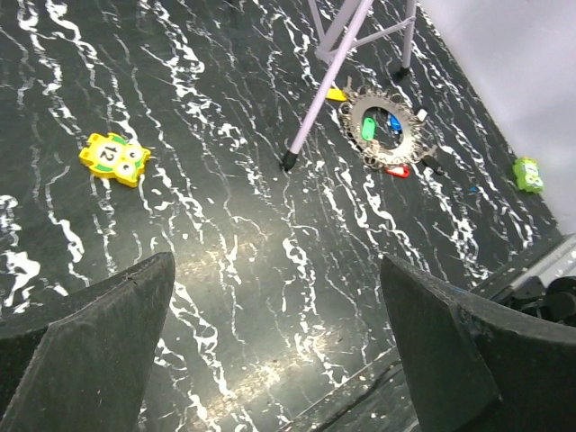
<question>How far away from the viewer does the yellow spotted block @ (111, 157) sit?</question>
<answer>About 16.8 in.</answer>
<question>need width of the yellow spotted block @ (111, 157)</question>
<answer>About 2.7 in.</answer>
